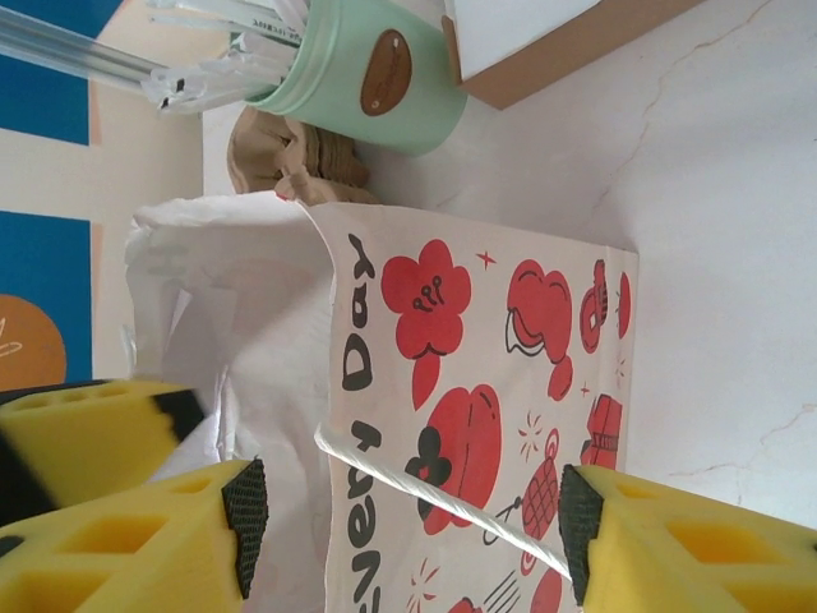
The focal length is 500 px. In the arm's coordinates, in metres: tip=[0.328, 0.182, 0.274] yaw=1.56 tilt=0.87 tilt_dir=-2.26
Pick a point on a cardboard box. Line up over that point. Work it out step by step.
Cardboard box: pixel (562, 38)
Where the gripper would land: (722, 378)
Error right in the picture ≈ -0.074 m
Error up in the picture ≈ 0.208 m
Picture right, in the arm's axes = (cos(yaw), sin(yaw)) = (cos(1.56), sin(1.56)) = (0.011, 1.000)
Picture up, in the arm's axes = (-sin(yaw), cos(yaw)) = (-1.000, 0.011)
Move = error right · picture right + error up · picture up = -0.074 · (0.011, 1.000) + 0.208 · (-1.000, 0.011) = (-0.209, -0.072) m
New position = tip + move = (0.328, 0.182) + (-0.209, -0.072) = (0.119, 0.110) m
Distance to move = √((-0.209)² + (-0.072)²) = 0.221 m
Lined up already (within 0.02 m)? 0.221 ≥ 0.02, so no
